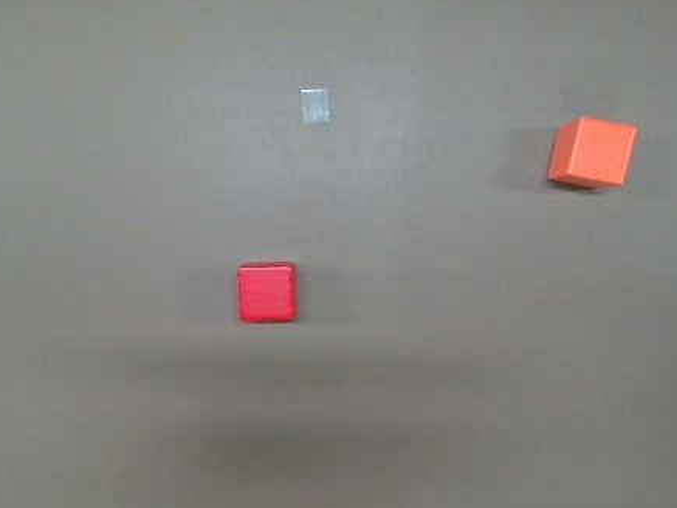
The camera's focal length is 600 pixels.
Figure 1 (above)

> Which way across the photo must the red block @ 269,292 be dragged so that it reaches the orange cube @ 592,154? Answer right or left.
right
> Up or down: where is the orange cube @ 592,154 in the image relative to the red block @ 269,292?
up
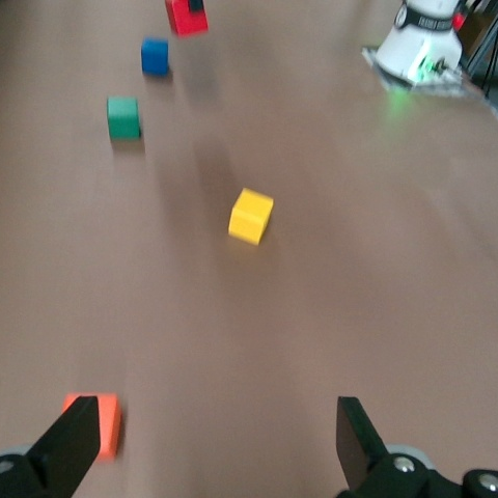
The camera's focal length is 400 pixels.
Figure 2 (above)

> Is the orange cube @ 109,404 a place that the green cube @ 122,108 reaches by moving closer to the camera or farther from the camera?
closer
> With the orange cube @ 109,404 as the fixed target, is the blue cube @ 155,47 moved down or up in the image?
down
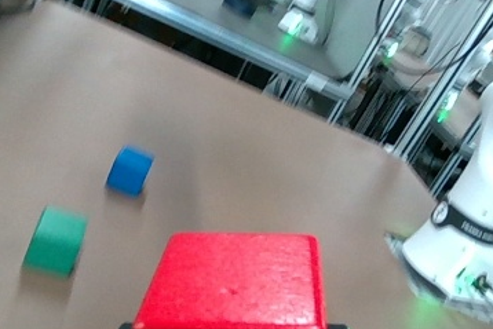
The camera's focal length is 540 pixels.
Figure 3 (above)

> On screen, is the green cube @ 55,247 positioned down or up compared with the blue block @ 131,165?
down
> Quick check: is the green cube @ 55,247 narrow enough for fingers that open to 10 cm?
Yes.
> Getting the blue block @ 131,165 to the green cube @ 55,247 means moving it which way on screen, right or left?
left
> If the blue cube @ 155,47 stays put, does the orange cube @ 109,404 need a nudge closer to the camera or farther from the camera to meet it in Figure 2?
farther
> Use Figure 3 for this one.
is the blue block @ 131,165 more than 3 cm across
Yes.
